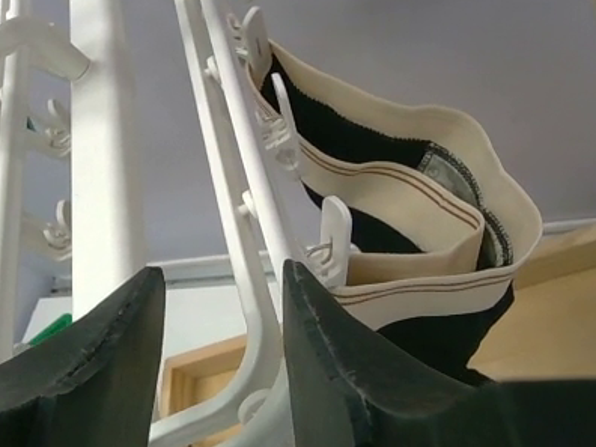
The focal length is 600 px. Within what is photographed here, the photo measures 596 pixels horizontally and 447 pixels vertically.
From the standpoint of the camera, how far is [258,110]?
196 mm

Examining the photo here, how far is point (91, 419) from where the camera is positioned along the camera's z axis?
2.90 inches

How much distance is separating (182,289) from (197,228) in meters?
0.116

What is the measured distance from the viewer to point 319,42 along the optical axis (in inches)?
18.25

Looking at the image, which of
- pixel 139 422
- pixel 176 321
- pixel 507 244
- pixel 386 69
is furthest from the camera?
pixel 176 321

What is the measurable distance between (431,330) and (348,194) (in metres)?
0.088

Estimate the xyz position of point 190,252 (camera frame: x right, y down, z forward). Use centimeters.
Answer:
(-16.1, 4.2, 88.0)

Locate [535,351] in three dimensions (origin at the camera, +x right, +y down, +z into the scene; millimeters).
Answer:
(213, 115, 561)

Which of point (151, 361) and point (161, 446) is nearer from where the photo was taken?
point (151, 361)

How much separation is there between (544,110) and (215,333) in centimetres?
48.6

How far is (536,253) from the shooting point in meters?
0.564

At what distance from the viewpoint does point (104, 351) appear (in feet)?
0.287

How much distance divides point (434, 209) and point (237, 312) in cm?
53.2

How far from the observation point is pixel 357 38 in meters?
0.454

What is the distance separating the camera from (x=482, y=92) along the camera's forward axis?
1.585 ft

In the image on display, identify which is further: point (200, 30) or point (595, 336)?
point (595, 336)

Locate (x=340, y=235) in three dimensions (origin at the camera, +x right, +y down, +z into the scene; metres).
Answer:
(0.014, 0.004, 0.201)

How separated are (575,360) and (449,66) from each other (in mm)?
280

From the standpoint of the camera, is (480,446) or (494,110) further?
(494,110)

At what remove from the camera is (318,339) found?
0.311 ft

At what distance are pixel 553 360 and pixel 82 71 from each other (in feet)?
1.572

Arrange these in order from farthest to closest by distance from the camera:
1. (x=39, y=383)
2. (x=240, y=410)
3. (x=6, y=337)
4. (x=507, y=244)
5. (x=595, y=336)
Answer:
(x=595, y=336), (x=507, y=244), (x=6, y=337), (x=240, y=410), (x=39, y=383)

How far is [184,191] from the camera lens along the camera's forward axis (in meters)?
0.715
